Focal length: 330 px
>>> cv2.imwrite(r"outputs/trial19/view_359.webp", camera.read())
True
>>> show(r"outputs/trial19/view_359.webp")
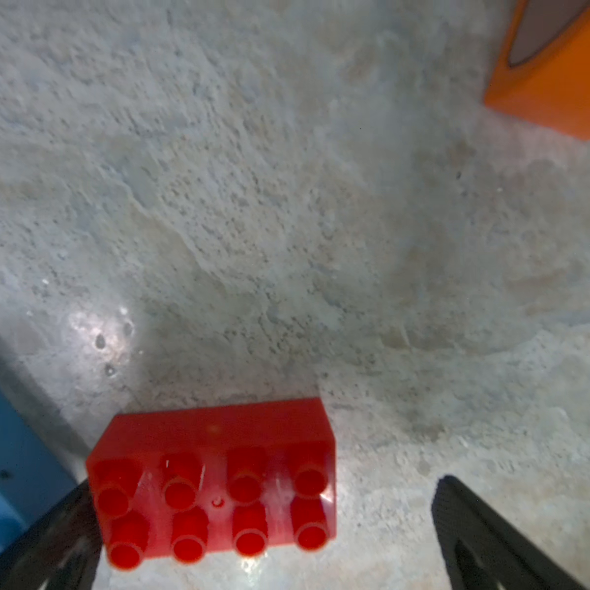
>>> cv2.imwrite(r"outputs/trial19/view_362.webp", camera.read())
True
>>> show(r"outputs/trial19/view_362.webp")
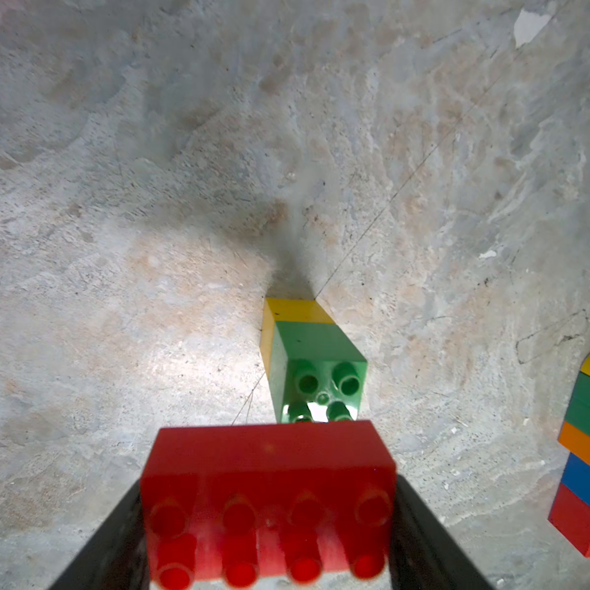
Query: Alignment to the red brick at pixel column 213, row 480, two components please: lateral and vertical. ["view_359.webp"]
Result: 1.5cm to the left, 1.0cm up
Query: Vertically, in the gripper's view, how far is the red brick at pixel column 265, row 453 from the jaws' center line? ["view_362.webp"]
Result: 1.5cm up
